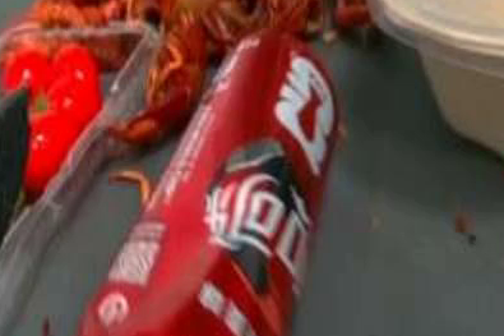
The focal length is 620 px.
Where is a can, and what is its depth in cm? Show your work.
Position in the image: (212, 272)
Edge pixels: (120, 250), (299, 292)
Size in pixels = sqrt((299 - 120)^2 + (292 - 250)^2) = 184 px
Physical size ≈ 5.5 cm
Depth = focal length * physical size / size in pixels = 620 * 5.5 / 184 = 18.5 cm
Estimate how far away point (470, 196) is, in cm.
25.8
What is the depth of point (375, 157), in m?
0.286
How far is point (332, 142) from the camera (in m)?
0.250
